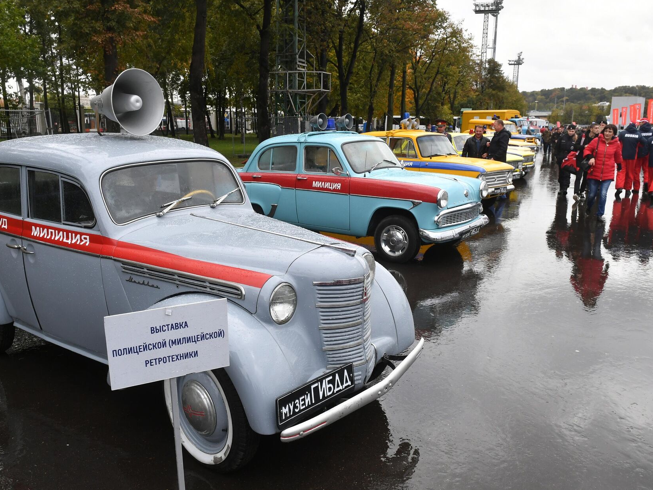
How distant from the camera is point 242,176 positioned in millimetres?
9406

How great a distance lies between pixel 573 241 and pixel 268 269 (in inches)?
334

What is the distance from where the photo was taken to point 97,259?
408 centimetres

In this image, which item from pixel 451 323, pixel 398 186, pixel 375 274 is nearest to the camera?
pixel 375 274

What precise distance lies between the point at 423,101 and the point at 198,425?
56.4 m

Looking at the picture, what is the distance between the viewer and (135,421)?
4.13 metres

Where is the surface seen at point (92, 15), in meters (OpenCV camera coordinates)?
(-6.58, -6.47, 15.67)

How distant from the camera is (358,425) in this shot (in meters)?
4.16

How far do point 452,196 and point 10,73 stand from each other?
1504 inches

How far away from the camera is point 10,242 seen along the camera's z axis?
4.64 metres

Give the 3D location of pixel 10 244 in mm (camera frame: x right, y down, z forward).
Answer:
(-2637, -3, 4614)

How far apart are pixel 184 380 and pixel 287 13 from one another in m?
21.5

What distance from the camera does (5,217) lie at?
471cm

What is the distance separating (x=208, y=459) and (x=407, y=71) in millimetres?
53790

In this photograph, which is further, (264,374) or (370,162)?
(370,162)

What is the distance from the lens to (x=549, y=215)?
13.4 metres

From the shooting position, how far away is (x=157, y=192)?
14.6 ft

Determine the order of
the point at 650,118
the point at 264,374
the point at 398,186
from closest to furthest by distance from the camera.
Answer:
1. the point at 264,374
2. the point at 398,186
3. the point at 650,118

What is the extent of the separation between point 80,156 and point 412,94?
57093 mm

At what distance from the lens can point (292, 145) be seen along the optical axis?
9101mm

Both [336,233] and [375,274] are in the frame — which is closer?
[375,274]

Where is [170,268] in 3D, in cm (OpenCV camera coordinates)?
(-104, 16, 373)

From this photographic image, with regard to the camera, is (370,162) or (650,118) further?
(650,118)
